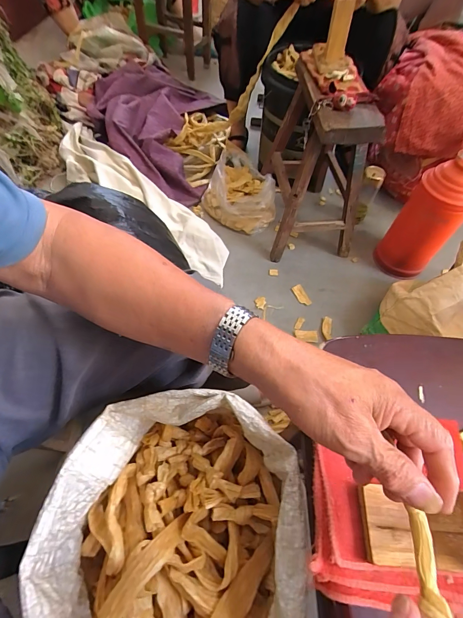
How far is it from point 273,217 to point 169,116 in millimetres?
592

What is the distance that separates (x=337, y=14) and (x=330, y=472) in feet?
3.212

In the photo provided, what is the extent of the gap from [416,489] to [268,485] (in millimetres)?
273

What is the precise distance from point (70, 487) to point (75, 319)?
0.183 metres

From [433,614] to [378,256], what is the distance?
1.025 m

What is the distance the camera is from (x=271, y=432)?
1.262ft

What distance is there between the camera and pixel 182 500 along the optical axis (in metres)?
0.420

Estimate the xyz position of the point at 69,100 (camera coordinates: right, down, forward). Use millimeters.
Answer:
(-700, -901, 1383)

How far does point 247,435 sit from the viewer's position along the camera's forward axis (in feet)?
1.338

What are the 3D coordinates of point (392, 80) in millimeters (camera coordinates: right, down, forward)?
(526, -745, 1045)

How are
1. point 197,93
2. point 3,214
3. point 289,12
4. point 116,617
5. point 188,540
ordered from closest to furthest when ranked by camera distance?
point 3,214 < point 116,617 < point 188,540 < point 289,12 < point 197,93

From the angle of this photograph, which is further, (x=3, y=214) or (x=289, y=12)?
(x=289, y=12)

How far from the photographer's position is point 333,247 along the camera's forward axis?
1137 millimetres

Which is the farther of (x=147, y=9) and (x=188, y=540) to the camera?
(x=147, y=9)

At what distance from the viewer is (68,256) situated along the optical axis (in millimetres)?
256

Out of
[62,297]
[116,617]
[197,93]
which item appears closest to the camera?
[62,297]

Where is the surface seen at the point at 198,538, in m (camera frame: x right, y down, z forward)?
(-0.041, 0.282, 0.394)

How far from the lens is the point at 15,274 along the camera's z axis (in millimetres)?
265

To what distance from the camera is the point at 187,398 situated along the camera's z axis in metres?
0.408

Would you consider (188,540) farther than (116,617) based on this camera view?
Yes

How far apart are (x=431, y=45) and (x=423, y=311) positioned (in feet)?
3.256

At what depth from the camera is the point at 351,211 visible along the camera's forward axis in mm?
939

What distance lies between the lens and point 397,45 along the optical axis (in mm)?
1057
